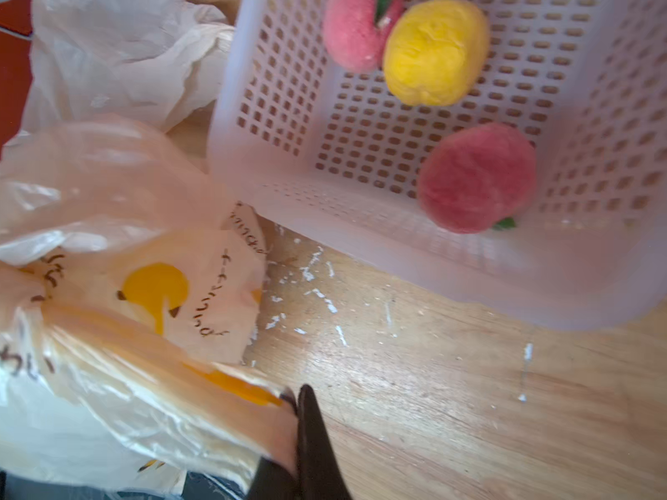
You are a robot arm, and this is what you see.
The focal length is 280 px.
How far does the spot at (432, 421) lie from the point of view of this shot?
~25.9 centimeters
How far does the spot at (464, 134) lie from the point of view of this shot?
~19.1 centimeters
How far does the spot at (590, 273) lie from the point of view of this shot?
~14.9 centimeters
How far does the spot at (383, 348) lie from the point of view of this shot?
~27.2 centimeters
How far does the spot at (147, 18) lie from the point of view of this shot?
~32.9 centimeters
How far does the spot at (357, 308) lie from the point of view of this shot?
~27.9 centimeters
